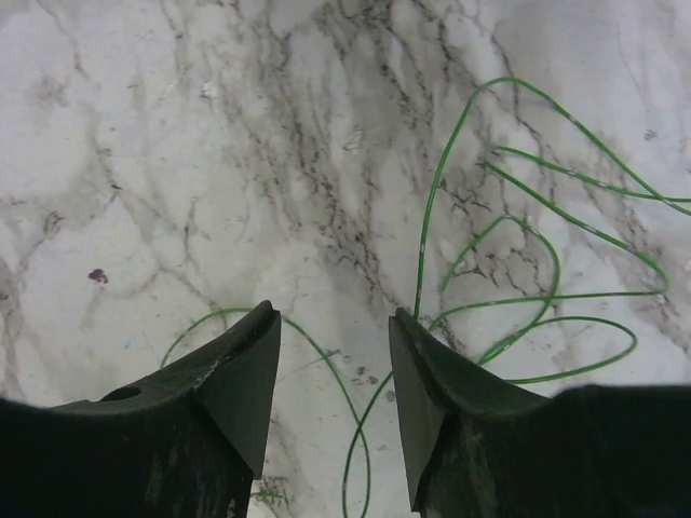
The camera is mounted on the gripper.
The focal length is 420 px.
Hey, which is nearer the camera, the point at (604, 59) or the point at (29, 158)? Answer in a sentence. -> Of the point at (604, 59) and the point at (29, 158), the shallower in depth is the point at (604, 59).
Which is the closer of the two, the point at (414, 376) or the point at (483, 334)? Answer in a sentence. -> Comparing how far the point at (414, 376) and the point at (483, 334) are from the camera, the nearer is the point at (414, 376).
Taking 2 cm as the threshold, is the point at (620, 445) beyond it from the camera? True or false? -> True.
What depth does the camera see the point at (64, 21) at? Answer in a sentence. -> By my estimate, the point at (64, 21) is 18.8 cm from the camera.
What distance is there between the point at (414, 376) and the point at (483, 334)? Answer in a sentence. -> The estimated distance from the point at (483, 334) to the point at (414, 376) is 11.5 cm.
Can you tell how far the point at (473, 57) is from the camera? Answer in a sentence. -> In this image, the depth of the point at (473, 57) is roughly 17.6 cm.
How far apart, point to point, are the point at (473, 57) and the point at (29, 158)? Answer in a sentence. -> Between the point at (473, 57) and the point at (29, 158), the distance is 21.0 cm.
